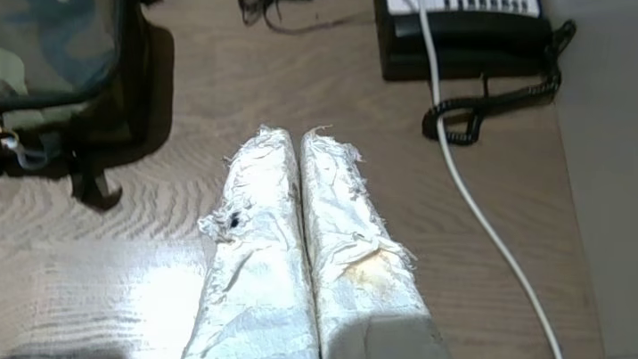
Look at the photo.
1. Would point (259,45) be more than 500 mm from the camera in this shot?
yes
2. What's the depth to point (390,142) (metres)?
That's 0.758 m.
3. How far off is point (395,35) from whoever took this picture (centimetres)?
Roughly 72.9 cm.
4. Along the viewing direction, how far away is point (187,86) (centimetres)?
Close to 76.1 cm.
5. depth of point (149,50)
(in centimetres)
Around 74.0 cm.
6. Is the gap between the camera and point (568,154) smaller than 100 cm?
yes
